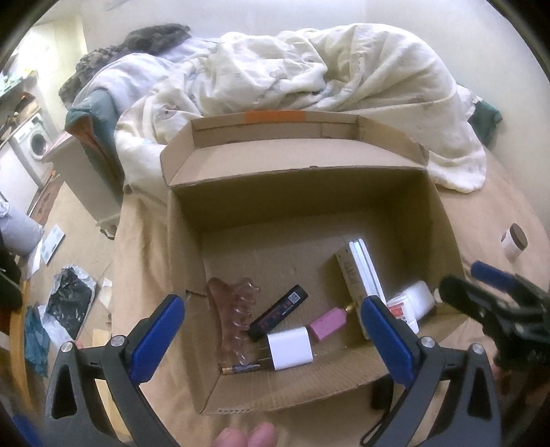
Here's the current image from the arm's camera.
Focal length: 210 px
Could you check which is nearer to the camera, the open cardboard box at x=344, y=193 or the white charger plug at x=290, y=347?
A: the open cardboard box B: the white charger plug
B
Camera distance of the black lighter at x=278, y=313?
A: 16 centimeters B: 22 centimeters
B
Which is at less depth: the crumpled cream duvet at x=309, y=76 or the small battery at x=241, y=370?
A: the small battery B: the crumpled cream duvet
A
the spot at pixel x=164, y=280 further than 60 centimeters from cam
A: Yes B: No
B
Please report the distance between the lens and the spot at pixel x=297, y=160.
A: 10 centimeters B: 40 centimeters C: 20 centimeters
C
Work out how far the pink block at x=327, y=323 is from the camera's viewpoint.
A: 22 centimeters B: 39 centimeters
A
How far apart, point to point, are the spot at pixel x=297, y=160 and the black lighter at x=278, y=313?
A: 10 centimeters B: 16 centimeters
B
Give me the range from the camera to the spot at pixel x=422, y=253.
A: 23 centimeters B: 46 centimeters
A
